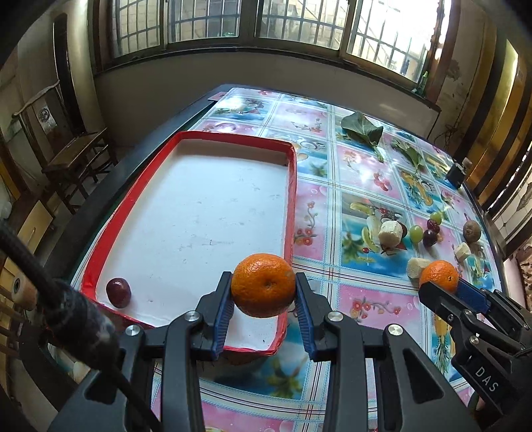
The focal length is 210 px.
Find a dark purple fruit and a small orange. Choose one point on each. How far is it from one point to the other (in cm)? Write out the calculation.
Dark purple fruit: at (119, 291), depth: about 15.1 cm
Small orange: at (263, 282), depth: about 9.8 cm
Gap across the image: about 14.1 cm
Depth gap = 15.1 - 9.8 = 5.3 cm
Straight-line distance = sqrt(gap across the image^2 + depth gap^2) = sqrt(14.1^2 + 5.3^2) = 15.1 cm
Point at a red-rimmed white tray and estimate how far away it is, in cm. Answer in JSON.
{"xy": [213, 200], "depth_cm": 25.7}
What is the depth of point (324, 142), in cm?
38.6
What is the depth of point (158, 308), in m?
0.17
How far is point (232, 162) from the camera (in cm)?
30.7
